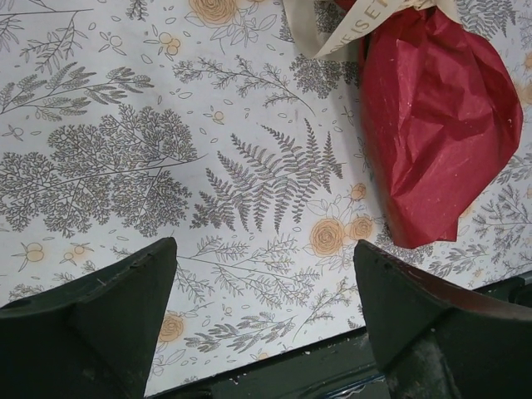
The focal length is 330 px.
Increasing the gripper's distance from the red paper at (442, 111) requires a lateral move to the left.
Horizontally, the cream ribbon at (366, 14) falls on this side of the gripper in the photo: right
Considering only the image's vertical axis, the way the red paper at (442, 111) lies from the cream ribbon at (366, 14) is down.
